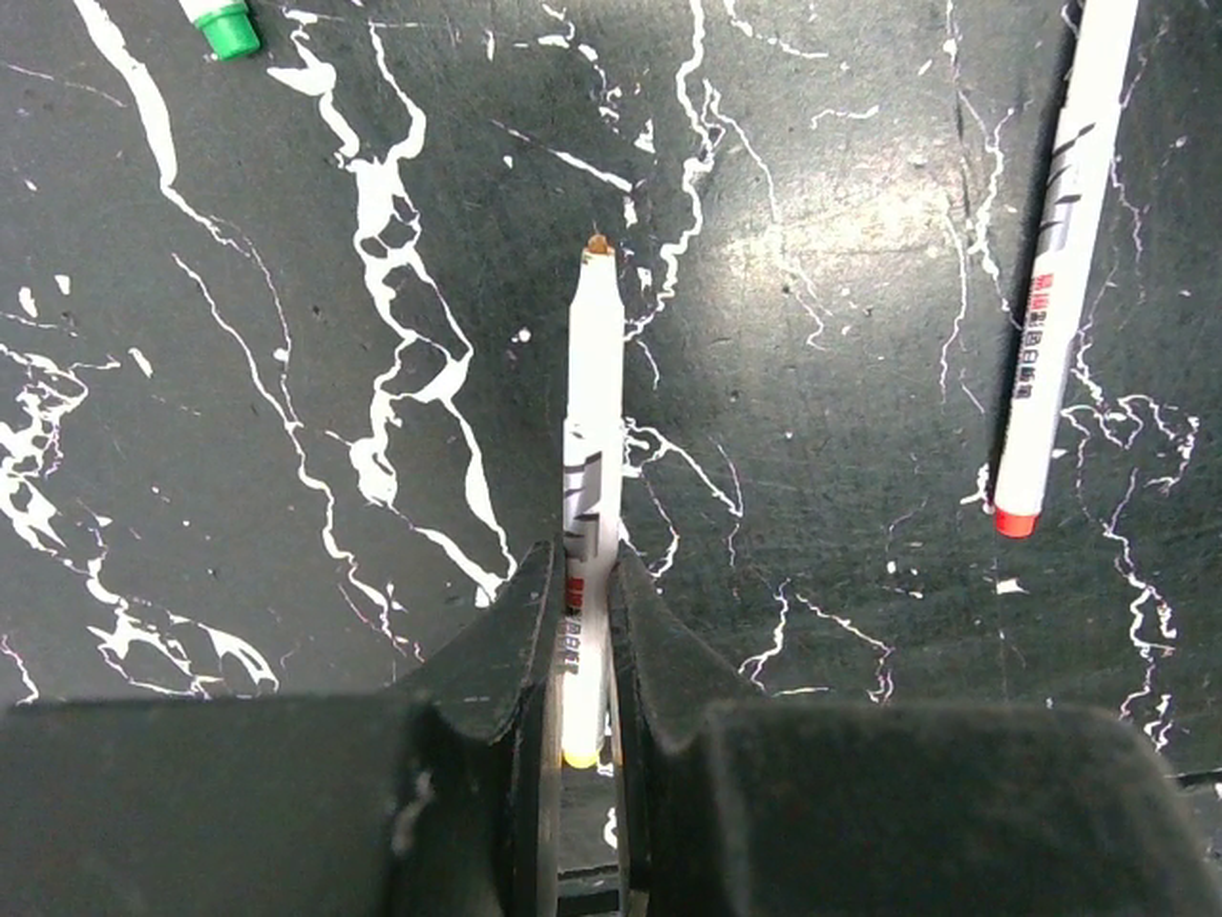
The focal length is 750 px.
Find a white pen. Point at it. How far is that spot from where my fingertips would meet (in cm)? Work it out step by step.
Where the fingertips would meet: at (588, 558), depth: about 14.9 cm
White pen: at (1083, 148), depth: about 14.3 cm
Ahead = object depth - fingertip depth = 14.3 - 14.9 = -0.6 cm
Right of the fingertips: about 9.6 cm
Down from the fingertips: about -8.0 cm
Total distance = sqrt(ahead^2 + right^2 + down^2) = sqrt((-0.6)^2 + 9.6^2 + (-8.0)^2) = 12.5 cm
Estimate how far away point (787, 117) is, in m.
0.15
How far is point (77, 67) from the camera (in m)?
0.15
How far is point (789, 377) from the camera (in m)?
0.18
